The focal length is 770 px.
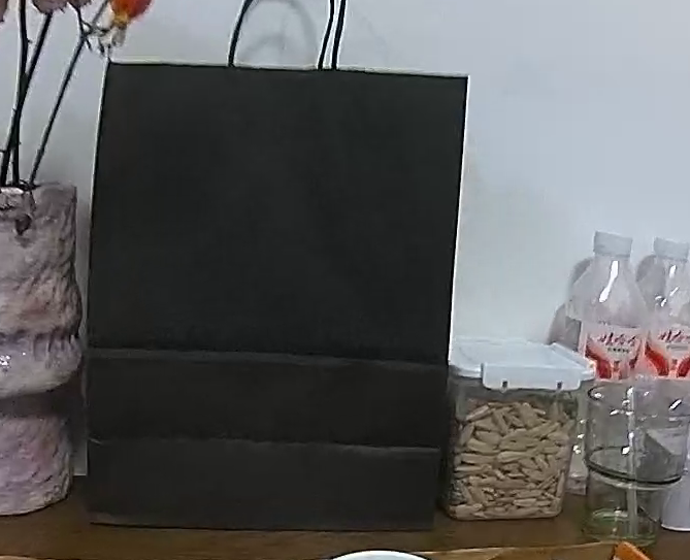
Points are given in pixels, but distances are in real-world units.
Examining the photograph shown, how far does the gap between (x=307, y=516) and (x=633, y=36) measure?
1.641 ft

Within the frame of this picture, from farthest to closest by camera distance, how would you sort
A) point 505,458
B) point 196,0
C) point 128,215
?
1. point 196,0
2. point 505,458
3. point 128,215

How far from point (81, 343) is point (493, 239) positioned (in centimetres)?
34.6

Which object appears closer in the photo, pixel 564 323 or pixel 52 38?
pixel 52 38

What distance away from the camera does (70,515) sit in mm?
533

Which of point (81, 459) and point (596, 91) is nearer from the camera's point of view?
point (81, 459)

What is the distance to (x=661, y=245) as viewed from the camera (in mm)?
640

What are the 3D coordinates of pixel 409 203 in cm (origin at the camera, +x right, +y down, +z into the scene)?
(4.4, -5.3, 52.4)

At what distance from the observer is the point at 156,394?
522 millimetres

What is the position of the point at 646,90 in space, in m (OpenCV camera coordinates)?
(0.267, -0.181, 0.649)

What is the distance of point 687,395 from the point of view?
2.036ft

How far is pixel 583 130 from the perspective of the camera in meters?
0.648

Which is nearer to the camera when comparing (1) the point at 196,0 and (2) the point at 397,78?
(2) the point at 397,78

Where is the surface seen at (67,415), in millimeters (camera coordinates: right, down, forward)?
(-217, 98, 567)

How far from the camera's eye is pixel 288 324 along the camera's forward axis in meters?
0.529

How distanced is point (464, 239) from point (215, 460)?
0.280 m

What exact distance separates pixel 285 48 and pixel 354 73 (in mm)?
123

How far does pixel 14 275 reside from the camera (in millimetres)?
500

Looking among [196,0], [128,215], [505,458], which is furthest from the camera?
[196,0]

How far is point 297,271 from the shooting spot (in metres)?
0.527

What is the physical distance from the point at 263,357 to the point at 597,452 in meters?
0.264

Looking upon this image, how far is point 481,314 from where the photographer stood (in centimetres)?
65.8

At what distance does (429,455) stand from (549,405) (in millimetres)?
99
